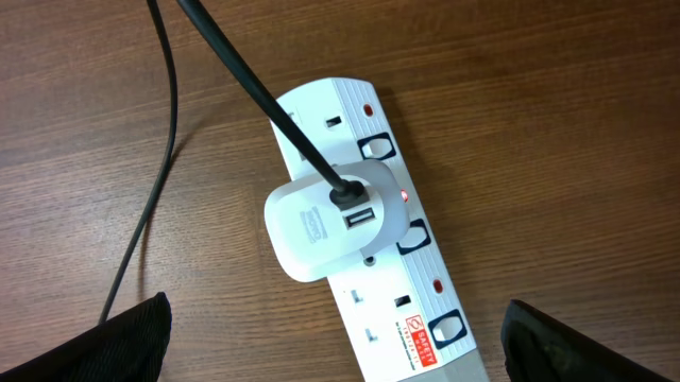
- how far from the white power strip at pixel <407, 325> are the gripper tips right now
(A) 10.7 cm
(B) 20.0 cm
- A
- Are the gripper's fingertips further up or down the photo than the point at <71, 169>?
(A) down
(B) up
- A
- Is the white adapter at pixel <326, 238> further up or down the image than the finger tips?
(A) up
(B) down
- A
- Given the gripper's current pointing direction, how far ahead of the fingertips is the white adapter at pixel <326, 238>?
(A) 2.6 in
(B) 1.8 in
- A
